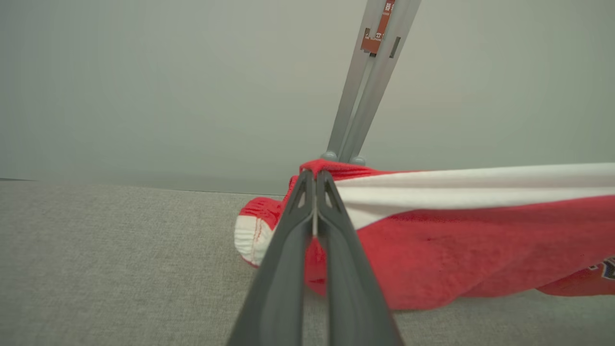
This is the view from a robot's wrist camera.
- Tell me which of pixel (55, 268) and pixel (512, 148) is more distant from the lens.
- pixel (512, 148)
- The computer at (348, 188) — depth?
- no computer in this image
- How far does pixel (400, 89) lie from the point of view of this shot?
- roughly 45.3 centimetres
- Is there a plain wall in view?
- yes
